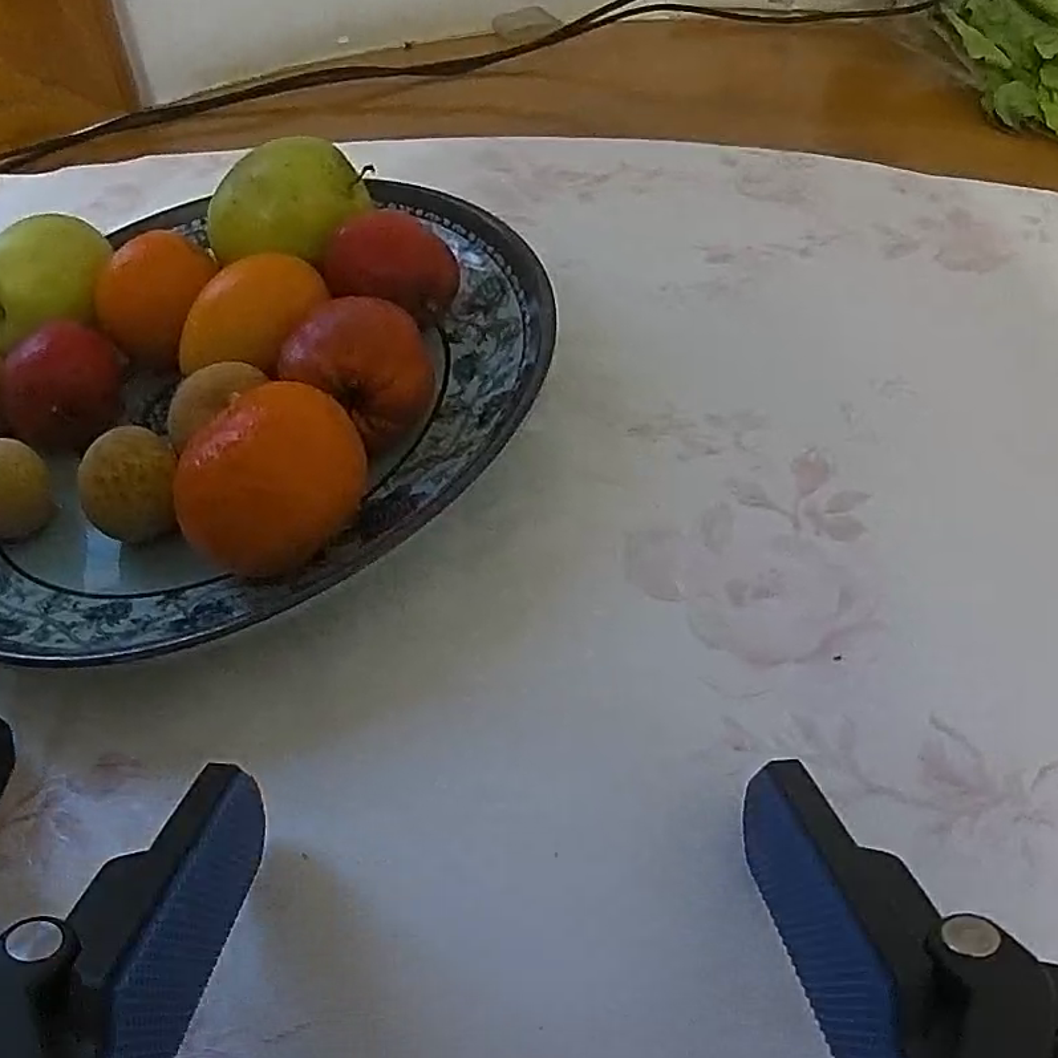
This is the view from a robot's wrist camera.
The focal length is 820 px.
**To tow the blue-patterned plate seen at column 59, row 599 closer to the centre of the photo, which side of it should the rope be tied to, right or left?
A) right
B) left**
A) right

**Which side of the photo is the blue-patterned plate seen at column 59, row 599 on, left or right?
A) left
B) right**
A) left

